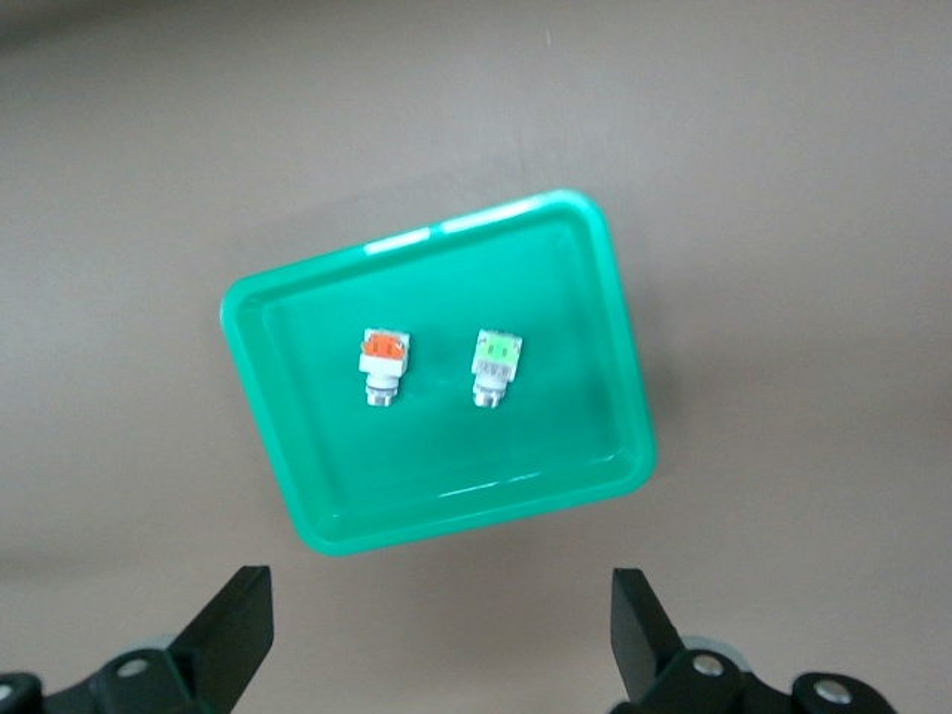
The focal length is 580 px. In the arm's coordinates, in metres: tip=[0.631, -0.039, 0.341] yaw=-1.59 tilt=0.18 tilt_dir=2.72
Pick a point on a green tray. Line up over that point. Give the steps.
Green tray: pixel (427, 464)
Spot straight below the gripper: (495, 340)
Offset right in the image ≈ -0.065 m
Offset up in the image ≈ -0.122 m
Image right, in the arm's axes = (cos(yaw), sin(yaw)) = (cos(-1.59), sin(-1.59)) = (-0.019, -1.000)
Image up, in the arm's axes = (-sin(yaw), cos(yaw)) = (1.000, -0.019)
Move = offset right · image right + offset up · image up = -0.065 · (-0.019, -1.000) + (-0.122) · (1.000, -0.019) = (-0.121, 0.067) m
New position = tip + move = (0.631, -0.039) + (-0.121, 0.067) = (0.510, 0.028) m
Distance to move = √((-0.121)² + 0.067²) = 0.138 m
Lined up before the move (within 0.02 m)? 0.138 ≥ 0.02, so no
